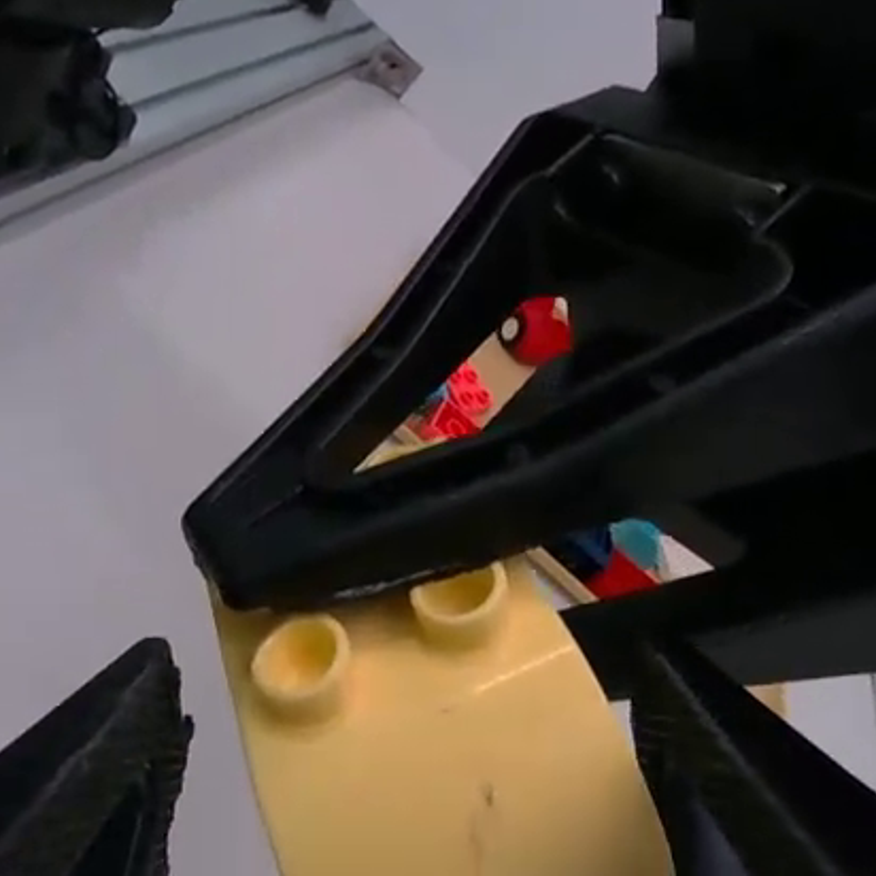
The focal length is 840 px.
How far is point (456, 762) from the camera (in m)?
0.071
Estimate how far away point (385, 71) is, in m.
0.770
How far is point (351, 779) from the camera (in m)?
0.071
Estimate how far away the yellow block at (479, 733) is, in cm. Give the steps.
Real size ≈ 3.2 cm
Edge pixels: (252, 766), (612, 714)
Size in the image = √((612 - 252)² + (766 - 714)²) = 364 px
Distance = focal length · real size / size in the image = 840 · 3.2 / 364 = 7.4 cm
